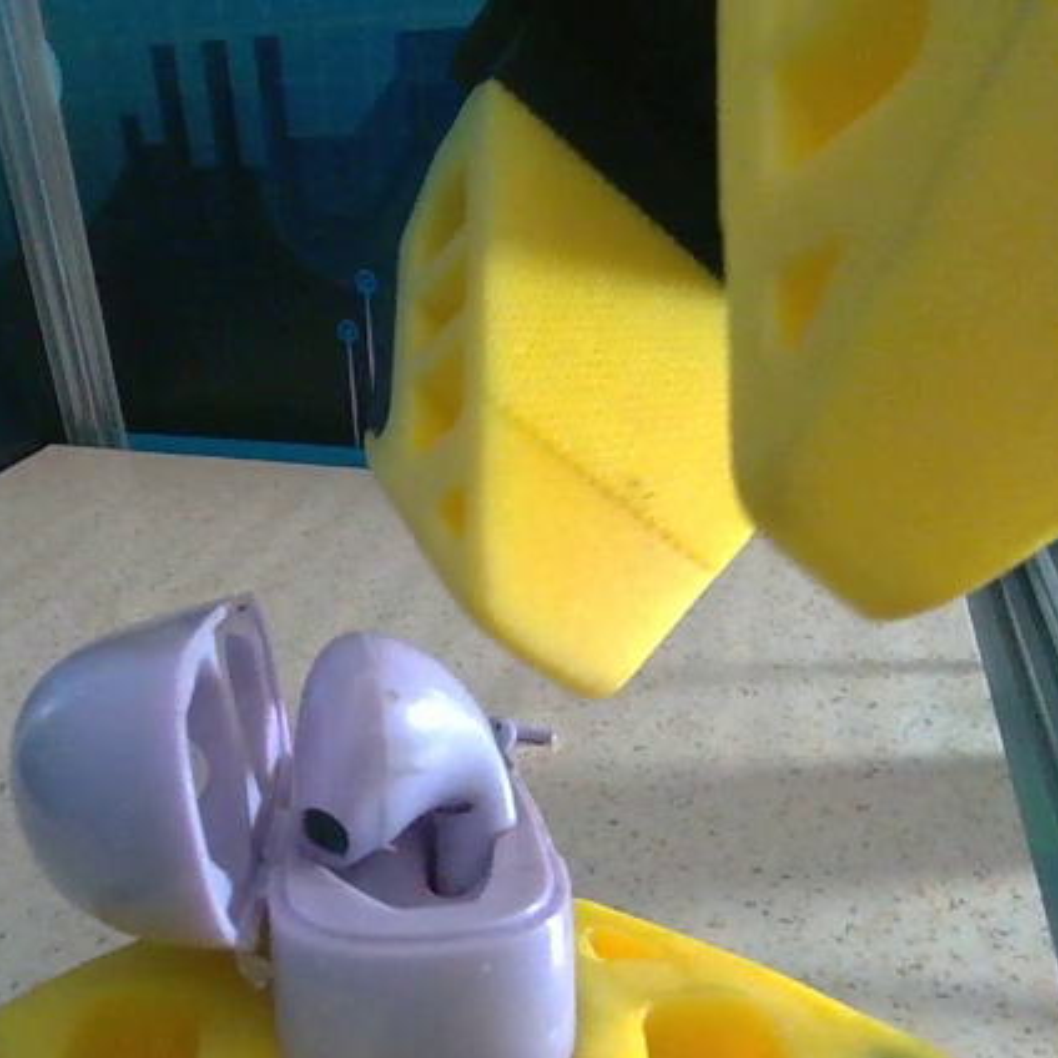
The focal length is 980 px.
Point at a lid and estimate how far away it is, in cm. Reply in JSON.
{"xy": [150, 749], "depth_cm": 5.7}
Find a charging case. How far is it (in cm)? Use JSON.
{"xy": [422, 1004], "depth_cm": 5.5}
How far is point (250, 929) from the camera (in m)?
0.062
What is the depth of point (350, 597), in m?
0.571
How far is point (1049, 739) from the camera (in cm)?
44.4
